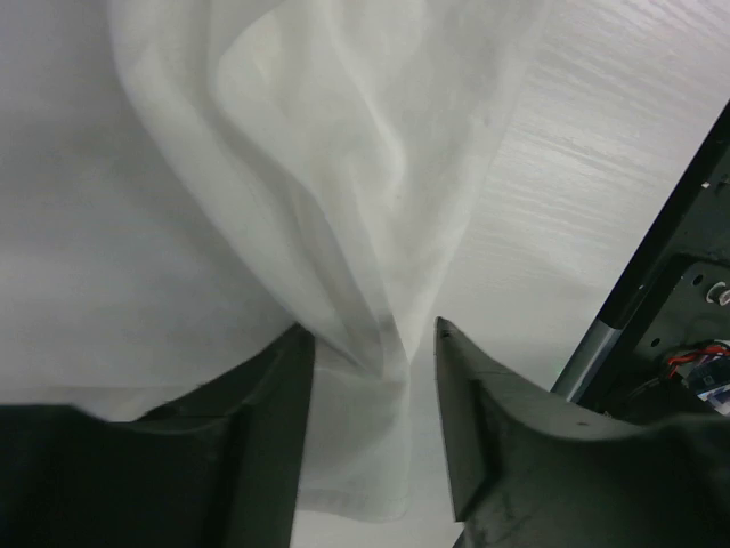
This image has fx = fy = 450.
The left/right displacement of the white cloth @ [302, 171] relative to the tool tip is two centimetres to the left.
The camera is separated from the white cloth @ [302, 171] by twelve centimetres.
